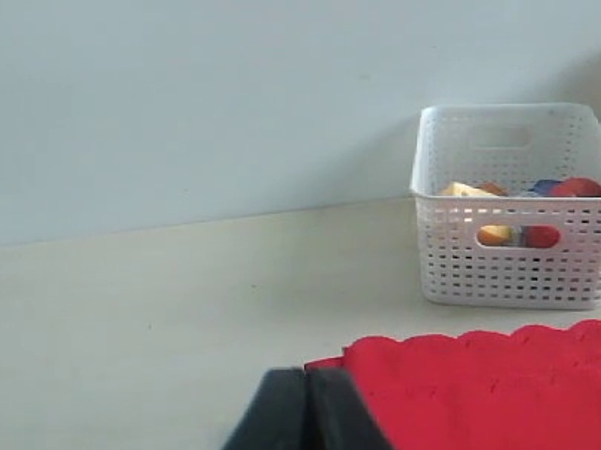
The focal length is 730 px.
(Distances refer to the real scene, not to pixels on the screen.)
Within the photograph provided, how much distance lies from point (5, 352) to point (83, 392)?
0.08 meters

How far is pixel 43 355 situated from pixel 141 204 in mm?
175

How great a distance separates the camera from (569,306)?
47.6cm

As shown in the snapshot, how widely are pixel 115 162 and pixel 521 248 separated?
0.33 m

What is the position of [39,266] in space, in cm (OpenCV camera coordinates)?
(-21.3, 3.4, 59.9)

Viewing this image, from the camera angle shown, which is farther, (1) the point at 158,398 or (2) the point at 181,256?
(2) the point at 181,256

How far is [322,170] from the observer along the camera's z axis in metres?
0.63

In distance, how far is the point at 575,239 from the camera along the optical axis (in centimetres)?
44.4

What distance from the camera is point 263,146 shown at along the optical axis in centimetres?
61.1

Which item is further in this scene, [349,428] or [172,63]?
[172,63]

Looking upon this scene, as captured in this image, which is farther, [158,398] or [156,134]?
[156,134]

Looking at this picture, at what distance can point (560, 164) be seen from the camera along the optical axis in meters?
0.61

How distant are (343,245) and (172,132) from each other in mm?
166

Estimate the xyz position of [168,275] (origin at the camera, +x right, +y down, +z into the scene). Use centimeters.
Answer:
(-10.3, 3.9, 57.0)

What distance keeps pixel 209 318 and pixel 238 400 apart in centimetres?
9.3

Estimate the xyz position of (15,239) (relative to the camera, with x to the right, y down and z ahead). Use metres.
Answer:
(-0.242, 0.013, 0.625)

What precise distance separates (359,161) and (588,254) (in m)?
0.23

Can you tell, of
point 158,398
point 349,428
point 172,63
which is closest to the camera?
point 349,428

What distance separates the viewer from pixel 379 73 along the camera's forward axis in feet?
1.94

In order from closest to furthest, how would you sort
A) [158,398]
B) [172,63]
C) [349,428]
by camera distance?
[349,428] < [158,398] < [172,63]

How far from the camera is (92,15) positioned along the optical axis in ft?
1.78

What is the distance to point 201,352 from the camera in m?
0.47

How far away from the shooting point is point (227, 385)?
1.452 feet
